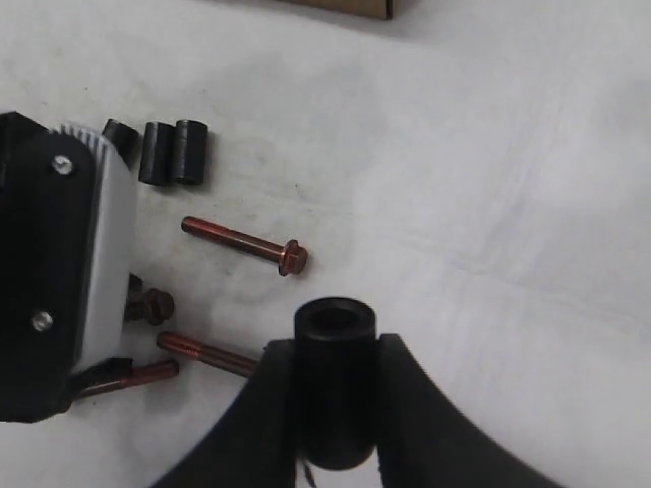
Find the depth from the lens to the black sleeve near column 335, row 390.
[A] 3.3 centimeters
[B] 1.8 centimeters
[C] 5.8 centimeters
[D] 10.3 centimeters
D
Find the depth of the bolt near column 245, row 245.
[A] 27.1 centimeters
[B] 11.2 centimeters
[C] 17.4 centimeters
A
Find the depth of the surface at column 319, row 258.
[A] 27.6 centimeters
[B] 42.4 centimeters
A
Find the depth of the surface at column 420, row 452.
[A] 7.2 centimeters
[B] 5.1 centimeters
A
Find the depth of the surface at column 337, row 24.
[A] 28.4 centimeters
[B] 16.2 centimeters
A
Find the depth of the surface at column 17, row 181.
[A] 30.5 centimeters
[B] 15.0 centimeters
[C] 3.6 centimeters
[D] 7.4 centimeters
B
